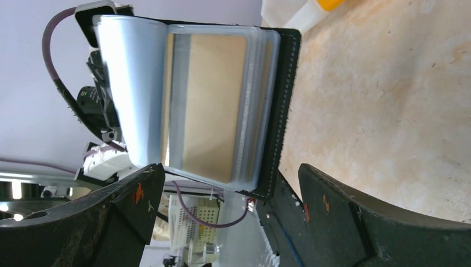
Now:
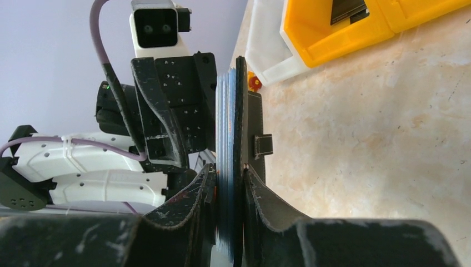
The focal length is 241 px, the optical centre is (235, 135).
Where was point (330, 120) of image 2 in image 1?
[353, 71]
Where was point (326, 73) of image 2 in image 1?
[351, 15]
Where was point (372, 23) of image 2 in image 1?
out of view
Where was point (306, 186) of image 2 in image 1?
[327, 151]
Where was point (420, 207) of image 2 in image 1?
[456, 166]
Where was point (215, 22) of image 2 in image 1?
out of view
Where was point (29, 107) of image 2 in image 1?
hidden
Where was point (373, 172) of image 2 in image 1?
[399, 127]
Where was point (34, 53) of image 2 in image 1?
[78, 41]
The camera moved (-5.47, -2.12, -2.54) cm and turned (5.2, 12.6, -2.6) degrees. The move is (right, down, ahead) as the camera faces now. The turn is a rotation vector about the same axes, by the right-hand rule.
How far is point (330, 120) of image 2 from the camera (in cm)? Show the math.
Match in image 1: (353, 71)
Lens distortion: small
With the camera's turn undone = (353, 71) rotated by (-5.2, -12.6, 2.6) degrees = (293, 102)
Shift in x = 293 - 330 = -37 px
Pixels from centre = 293 - 235 = 58 px
Depth = (focal length * move right - pixels from centre * move ahead) / shift = (241 * (-5.47) - 58 * (-2.54)) / (-37) = (-1318.27 - (-147.32)) / (-37) = -1170.95 / (-37) = 31.6 cm
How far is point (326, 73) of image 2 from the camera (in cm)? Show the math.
Match in image 1: (351, 15)
Lens distortion: small
With the camera's turn undone = (351, 15) rotated by (-5.2, -12.6, 2.6) degrees = (292, 53)
Shift in x = 292 - 326 = -34 px
Pixels from centre = 292 - 235 = 57 px
Depth = (focal length * move right - pixels from centre * move ahead) / shift = (241 * (-5.47) - 57 * (-2.54)) / (-34) = (-1318.27 - (-144.78)) / (-34) = -1173.49 / (-34) = 34.5 cm
